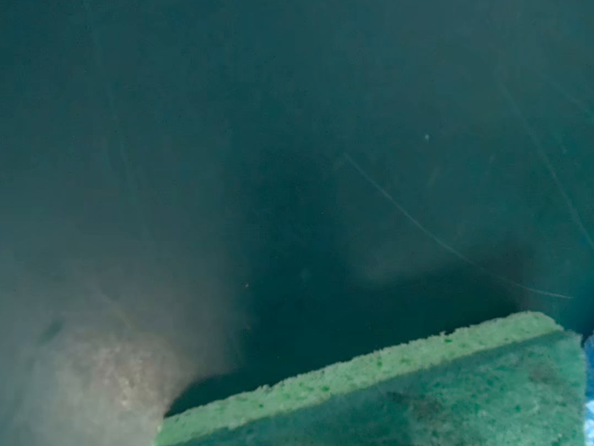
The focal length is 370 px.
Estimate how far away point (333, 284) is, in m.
0.107
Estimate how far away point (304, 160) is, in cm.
9.9
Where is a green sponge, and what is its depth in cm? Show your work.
Pixel: (474, 394)
Edge pixels: (160, 430), (582, 430)
Span in pixels = 582 − 160 = 422 px
Actual span ≈ 11.8 cm
Distance from the camera = focal length × actual span / span in pixels = 370 × 11.8 / 422 = 10.3 cm
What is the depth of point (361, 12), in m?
0.095
